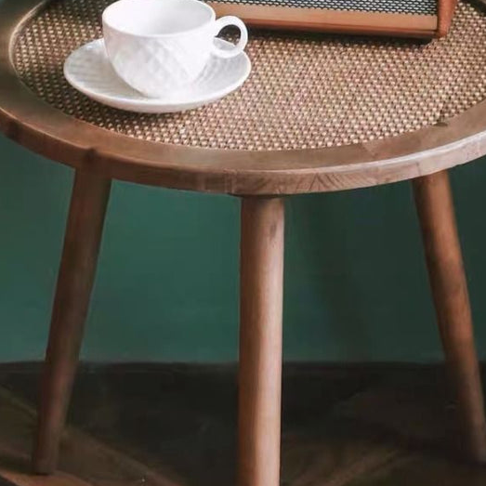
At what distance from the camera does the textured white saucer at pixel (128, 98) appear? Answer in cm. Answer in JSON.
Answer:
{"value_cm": 179.8}
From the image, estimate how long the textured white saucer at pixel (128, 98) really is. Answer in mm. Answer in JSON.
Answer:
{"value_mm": 145}
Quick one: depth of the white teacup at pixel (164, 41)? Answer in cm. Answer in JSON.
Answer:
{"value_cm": 176.9}
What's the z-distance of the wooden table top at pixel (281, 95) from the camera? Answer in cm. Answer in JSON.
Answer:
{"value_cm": 184.4}
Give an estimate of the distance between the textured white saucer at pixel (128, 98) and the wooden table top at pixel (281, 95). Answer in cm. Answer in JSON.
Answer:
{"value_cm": 13.3}
